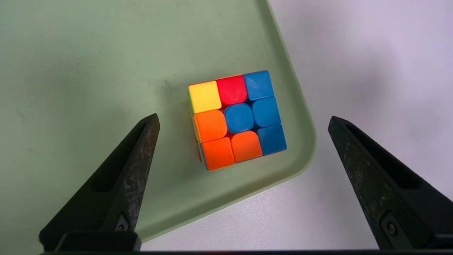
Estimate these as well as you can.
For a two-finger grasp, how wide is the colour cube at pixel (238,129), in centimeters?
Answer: 5.7 centimeters
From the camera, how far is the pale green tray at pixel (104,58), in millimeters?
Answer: 186 millimeters
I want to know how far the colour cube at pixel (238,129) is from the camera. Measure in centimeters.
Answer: 14.7 centimeters
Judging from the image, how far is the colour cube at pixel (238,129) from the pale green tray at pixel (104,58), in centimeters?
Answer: 12.8 centimeters
